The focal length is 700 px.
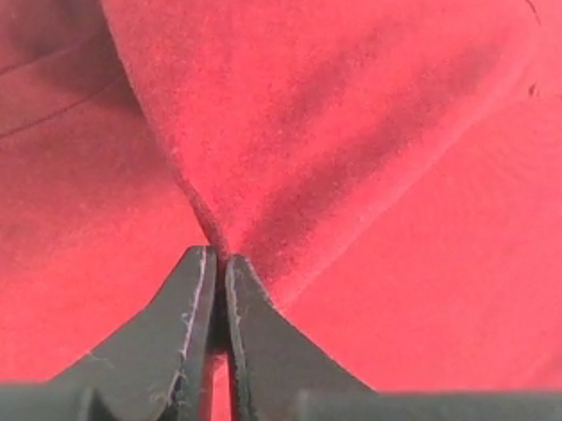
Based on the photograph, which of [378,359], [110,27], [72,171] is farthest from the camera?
[378,359]

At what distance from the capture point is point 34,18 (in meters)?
0.196

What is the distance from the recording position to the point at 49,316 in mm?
254

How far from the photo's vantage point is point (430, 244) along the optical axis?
1.120 ft

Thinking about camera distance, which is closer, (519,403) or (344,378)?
(519,403)

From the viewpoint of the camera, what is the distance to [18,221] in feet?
0.745

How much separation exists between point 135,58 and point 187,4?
0.078ft

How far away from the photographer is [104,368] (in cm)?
8.2

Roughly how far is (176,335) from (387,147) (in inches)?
6.54

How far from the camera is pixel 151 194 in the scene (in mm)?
248

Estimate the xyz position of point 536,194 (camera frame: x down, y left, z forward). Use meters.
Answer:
(-0.008, -0.127, 0.361)

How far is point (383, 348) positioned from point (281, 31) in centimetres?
19.6

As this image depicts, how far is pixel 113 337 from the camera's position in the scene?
9.3 centimetres

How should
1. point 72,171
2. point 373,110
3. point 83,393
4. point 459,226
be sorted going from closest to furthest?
point 83,393, point 72,171, point 373,110, point 459,226

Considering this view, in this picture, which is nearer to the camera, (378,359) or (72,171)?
(72,171)

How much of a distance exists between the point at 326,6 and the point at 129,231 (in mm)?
105

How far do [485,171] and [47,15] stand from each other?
215mm

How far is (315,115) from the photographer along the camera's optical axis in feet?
0.777

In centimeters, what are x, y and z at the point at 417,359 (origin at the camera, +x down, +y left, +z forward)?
(8.0, -7.3, 38.9)

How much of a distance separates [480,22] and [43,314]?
196 mm

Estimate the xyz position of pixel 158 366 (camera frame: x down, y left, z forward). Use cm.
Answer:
(1.8, 1.5, 8.3)

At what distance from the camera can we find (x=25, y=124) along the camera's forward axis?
0.211 meters

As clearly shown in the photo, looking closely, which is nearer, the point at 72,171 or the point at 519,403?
the point at 519,403
